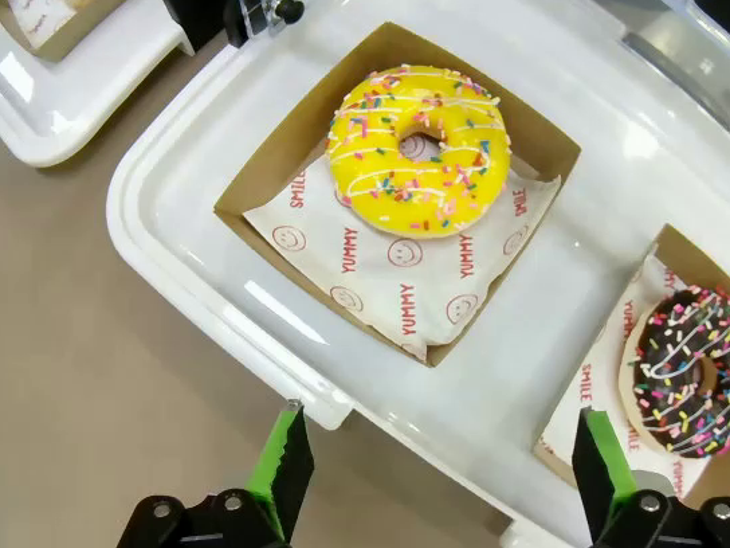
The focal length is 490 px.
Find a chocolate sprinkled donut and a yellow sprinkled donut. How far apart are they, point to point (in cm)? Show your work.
Chocolate sprinkled donut: pixel (689, 391), depth ~ 21.6 cm
Yellow sprinkled donut: pixel (432, 198), depth ~ 22.4 cm
Gap in the image plane ~ 16.0 cm
Depth gap = 22.4 - 21.6 = 0.8 cm
Total distance = sqrt(gap in the image plane**2 + depth gap**2) = sqrt(16.0**2 + 0.8**2) = 16.0 cm
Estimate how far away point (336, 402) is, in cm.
21.8
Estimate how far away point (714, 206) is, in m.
0.283
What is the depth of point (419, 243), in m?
0.244
